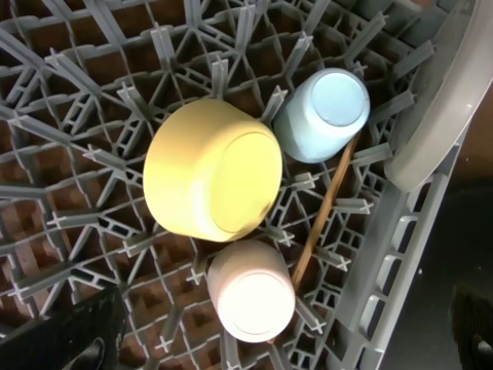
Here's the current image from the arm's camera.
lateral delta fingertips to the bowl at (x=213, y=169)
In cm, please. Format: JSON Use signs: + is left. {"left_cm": 5.2}
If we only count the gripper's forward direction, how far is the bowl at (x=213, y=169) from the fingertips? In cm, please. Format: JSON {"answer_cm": 13.7}
